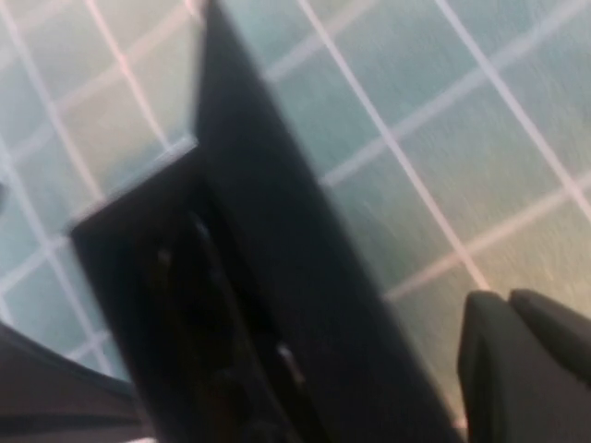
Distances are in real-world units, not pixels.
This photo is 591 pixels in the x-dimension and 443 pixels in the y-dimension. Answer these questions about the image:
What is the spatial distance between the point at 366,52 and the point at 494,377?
0.16 m

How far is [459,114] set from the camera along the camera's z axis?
198 mm

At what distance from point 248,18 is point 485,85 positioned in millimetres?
100

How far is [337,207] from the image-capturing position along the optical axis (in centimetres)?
21.2

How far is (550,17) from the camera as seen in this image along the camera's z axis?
189 mm

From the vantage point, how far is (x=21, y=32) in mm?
279

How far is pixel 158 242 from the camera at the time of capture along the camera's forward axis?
0.20 m

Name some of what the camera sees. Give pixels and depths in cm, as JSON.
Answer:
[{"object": "case", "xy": [277, 277], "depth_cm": 18.9}]

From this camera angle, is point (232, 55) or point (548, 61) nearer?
point (548, 61)

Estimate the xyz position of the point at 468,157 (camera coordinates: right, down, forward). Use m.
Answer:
(0.063, -0.025, 0.196)

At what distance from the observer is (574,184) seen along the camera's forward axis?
0.602 ft

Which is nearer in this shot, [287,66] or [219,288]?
[219,288]

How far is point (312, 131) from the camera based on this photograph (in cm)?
21.8

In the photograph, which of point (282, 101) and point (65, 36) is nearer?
point (282, 101)

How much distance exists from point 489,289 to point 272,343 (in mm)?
76

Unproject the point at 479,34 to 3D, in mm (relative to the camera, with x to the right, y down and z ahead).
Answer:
(68, -68, 198)

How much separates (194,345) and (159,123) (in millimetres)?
104

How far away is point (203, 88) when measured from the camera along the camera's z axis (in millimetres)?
237
